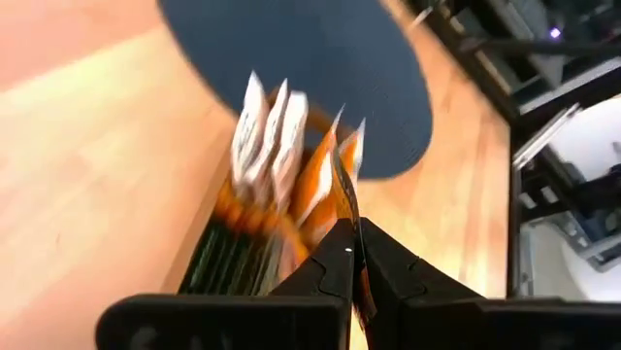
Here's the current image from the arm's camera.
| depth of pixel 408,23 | 54.7 centimetres |
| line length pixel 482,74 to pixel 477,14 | 30.3 centimetres |
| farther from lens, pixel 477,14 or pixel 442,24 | Pixel 477,14 |
